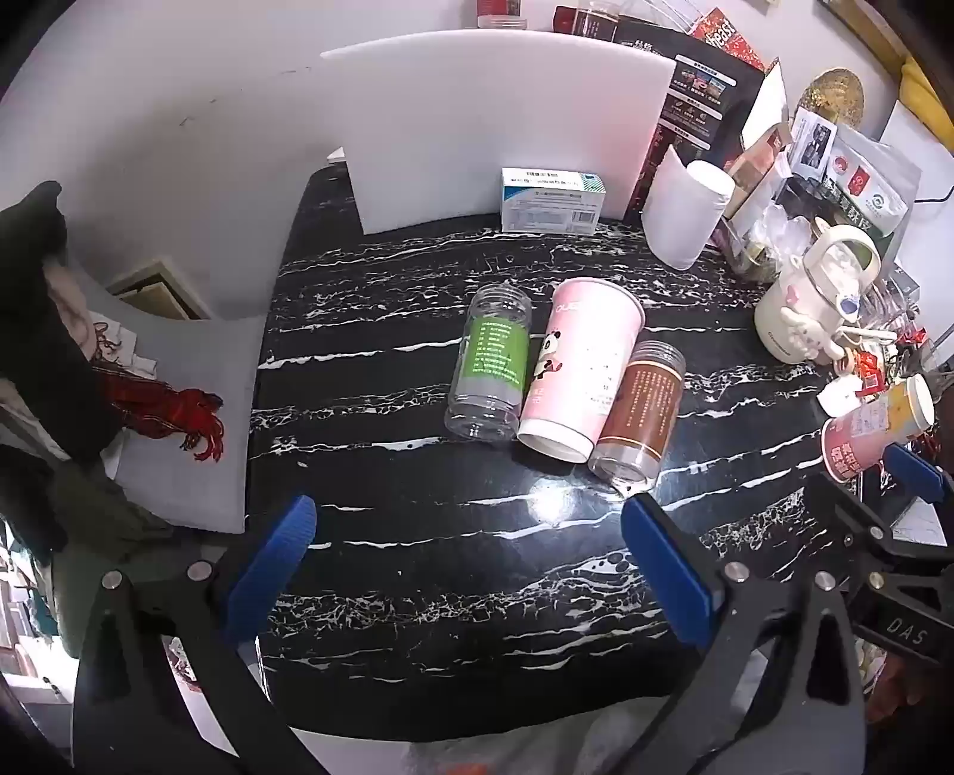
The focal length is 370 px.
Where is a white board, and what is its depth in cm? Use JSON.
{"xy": [429, 117], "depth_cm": 30.9}
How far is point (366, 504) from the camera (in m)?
0.29
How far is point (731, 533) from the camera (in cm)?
26.7
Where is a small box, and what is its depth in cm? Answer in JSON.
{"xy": [541, 200], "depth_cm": 38.4}
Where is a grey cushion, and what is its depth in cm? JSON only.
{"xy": [213, 356], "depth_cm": 69.5}
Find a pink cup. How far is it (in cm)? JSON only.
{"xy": [594, 324], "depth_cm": 27.7}
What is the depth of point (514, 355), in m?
0.29
